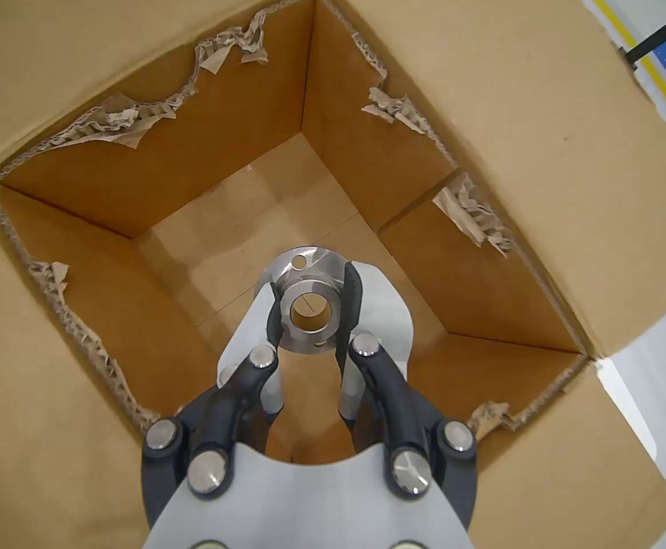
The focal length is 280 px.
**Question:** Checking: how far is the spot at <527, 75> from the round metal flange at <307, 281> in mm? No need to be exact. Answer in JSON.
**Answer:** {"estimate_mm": 187}

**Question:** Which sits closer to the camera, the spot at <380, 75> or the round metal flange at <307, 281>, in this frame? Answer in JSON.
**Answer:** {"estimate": "round metal flange at <307, 281>"}

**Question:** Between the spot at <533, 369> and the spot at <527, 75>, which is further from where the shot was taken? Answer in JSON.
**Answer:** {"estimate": "spot at <533, 369>"}

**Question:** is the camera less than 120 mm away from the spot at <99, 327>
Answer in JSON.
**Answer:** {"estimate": false}

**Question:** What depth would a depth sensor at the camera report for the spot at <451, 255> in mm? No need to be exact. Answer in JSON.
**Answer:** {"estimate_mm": 234}

